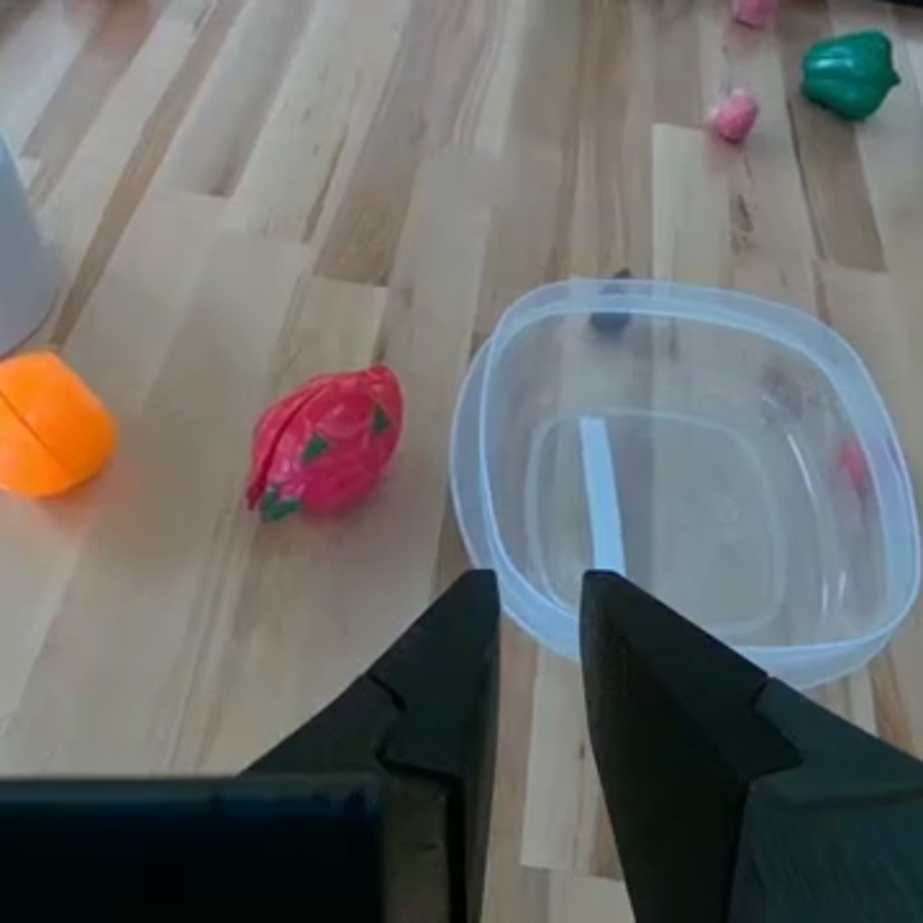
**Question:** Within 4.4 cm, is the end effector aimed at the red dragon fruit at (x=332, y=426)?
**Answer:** no

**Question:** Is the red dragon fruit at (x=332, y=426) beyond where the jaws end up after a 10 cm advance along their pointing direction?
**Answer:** yes

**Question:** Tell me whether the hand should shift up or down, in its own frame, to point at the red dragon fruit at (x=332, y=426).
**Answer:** down

